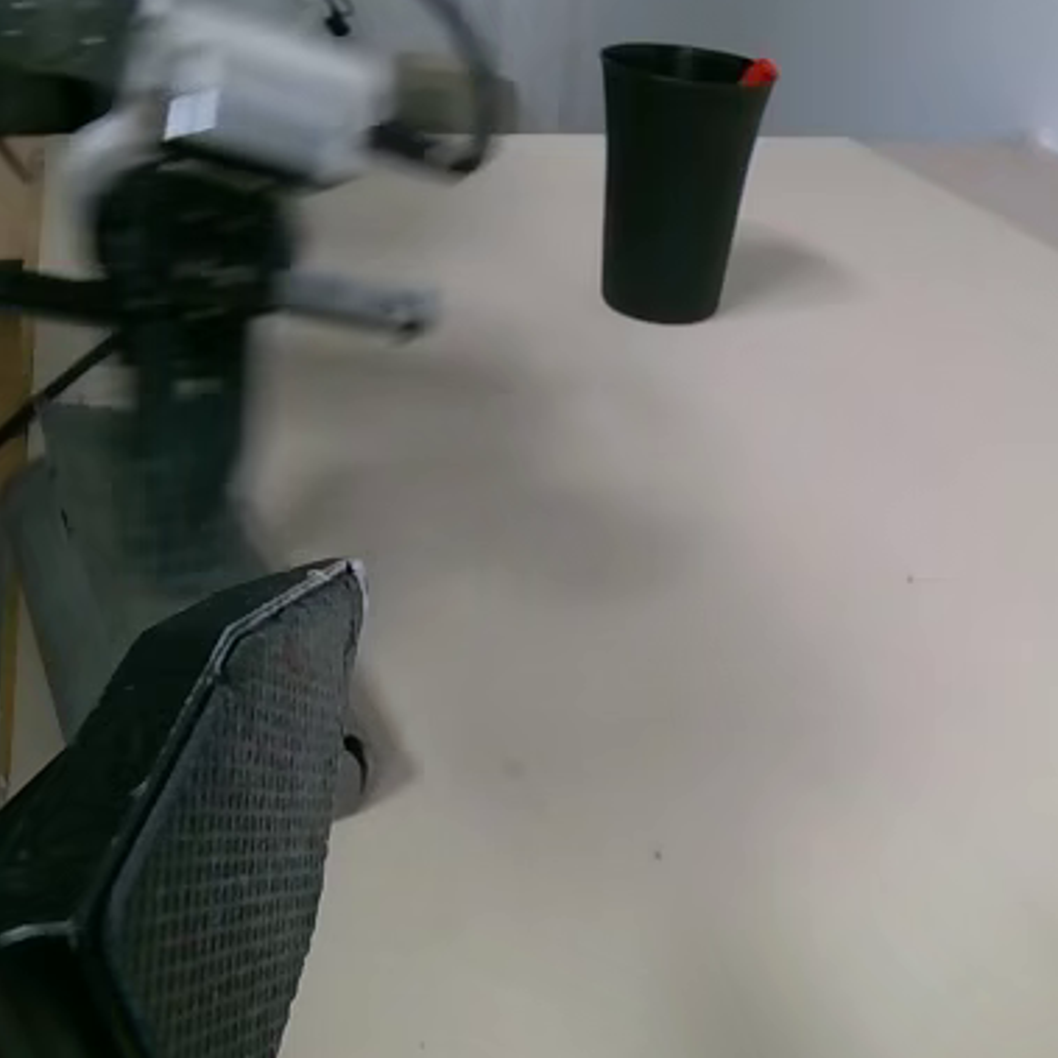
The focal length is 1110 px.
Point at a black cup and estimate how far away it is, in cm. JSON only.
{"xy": [657, 213], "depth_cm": 49.8}
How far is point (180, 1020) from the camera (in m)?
0.062
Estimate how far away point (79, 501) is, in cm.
30.0
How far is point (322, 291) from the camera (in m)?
0.302
